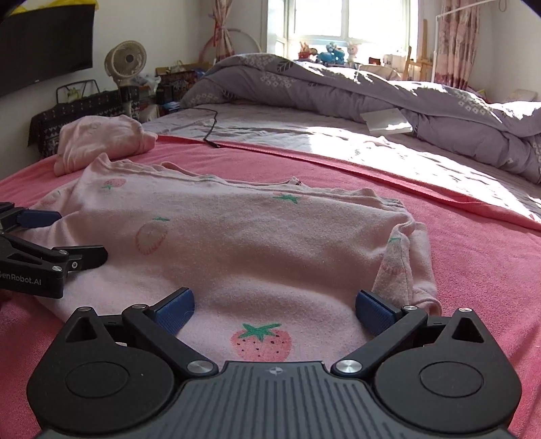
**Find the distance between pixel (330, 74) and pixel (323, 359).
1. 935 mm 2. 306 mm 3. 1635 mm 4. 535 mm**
1

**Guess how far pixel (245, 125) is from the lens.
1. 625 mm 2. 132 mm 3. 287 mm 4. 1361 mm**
1

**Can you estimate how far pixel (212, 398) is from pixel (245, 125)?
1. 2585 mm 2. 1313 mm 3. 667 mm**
3

